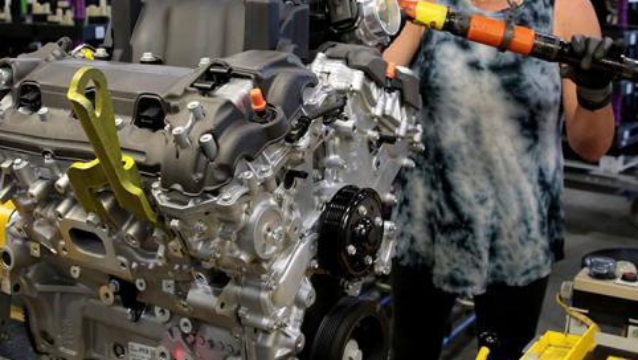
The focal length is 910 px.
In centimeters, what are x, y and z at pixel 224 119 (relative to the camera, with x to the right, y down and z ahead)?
(-16, -10, 150)

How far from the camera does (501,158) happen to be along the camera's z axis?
83.3 inches

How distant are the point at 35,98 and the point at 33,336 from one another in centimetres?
55

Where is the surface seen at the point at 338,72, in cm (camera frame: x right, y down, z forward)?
(4, -21, 174)

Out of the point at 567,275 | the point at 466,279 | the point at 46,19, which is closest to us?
the point at 466,279

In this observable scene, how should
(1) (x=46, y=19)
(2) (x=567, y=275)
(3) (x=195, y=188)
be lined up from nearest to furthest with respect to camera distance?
(3) (x=195, y=188)
(2) (x=567, y=275)
(1) (x=46, y=19)

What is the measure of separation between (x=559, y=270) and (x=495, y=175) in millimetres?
3497

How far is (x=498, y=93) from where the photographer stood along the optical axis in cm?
209

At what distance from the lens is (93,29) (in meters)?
6.12

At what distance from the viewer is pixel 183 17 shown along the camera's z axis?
72.5 inches

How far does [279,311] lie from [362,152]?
1.28 ft

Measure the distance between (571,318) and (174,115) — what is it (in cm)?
119

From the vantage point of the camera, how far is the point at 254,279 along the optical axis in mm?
1593

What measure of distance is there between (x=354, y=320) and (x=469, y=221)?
0.51 meters

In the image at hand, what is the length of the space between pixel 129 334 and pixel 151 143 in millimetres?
485

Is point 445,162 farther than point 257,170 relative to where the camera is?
Yes

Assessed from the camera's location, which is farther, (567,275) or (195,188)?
(567,275)

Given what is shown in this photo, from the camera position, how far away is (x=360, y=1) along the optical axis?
1.90m

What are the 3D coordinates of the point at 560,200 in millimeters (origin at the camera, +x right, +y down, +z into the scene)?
(581, 48, 2231)

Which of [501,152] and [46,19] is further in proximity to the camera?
[46,19]

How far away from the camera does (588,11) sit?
211 cm

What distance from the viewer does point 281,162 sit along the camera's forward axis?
159 centimetres

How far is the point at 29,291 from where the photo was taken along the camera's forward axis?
6.34 ft
